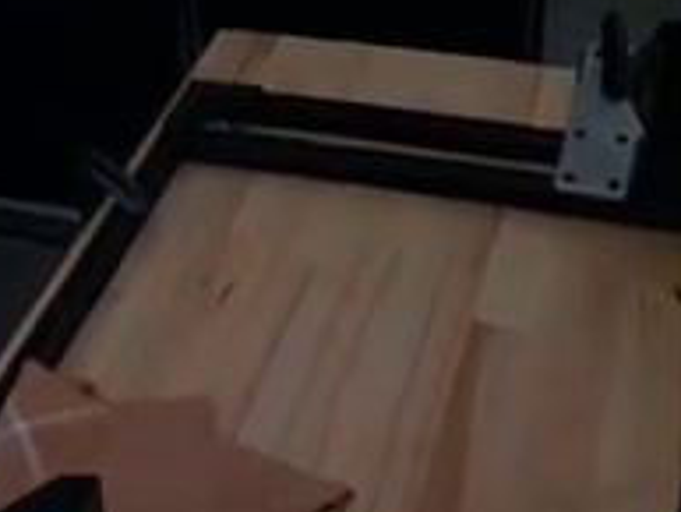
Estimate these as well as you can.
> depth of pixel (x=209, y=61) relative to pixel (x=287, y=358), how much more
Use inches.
10.4
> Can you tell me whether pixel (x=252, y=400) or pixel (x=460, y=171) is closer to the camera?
pixel (x=252, y=400)
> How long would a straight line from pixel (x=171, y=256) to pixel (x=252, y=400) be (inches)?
5.9
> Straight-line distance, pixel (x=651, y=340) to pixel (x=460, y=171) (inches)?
7.9
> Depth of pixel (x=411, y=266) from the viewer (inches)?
30.9
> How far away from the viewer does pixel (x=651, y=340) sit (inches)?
28.5
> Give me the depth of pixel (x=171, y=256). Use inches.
31.6
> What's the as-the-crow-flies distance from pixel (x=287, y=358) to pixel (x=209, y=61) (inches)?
14.2
